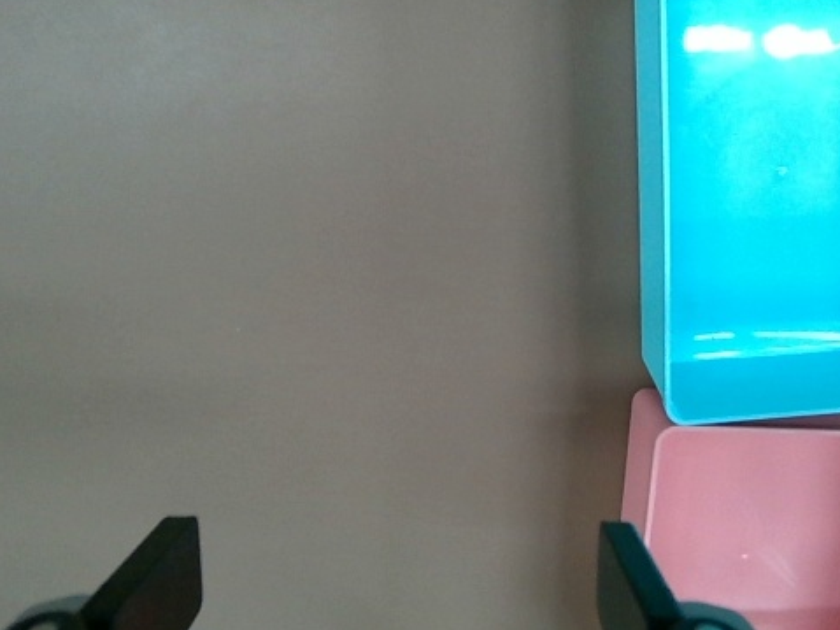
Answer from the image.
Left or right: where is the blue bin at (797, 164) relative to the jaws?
right
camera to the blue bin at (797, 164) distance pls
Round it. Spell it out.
forty-nine centimetres
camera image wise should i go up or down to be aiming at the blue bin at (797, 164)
up
